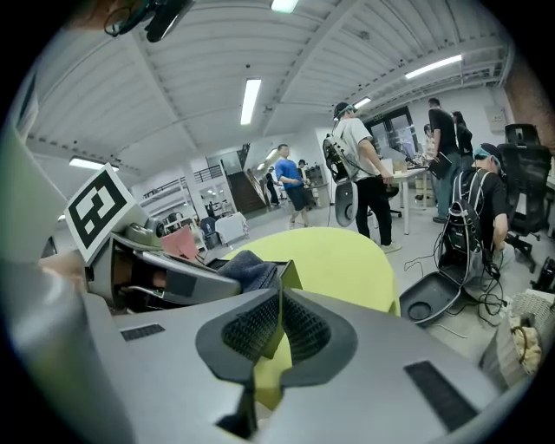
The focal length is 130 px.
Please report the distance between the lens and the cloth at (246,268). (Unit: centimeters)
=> About 15.4 cm.
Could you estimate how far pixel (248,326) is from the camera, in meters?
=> About 0.070 m.
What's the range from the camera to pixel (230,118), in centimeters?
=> About 256.3 cm.
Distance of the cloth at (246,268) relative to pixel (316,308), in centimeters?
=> About 10.3 cm.
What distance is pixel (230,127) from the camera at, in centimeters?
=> About 293.8 cm.
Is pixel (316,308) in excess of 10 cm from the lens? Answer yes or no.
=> No.
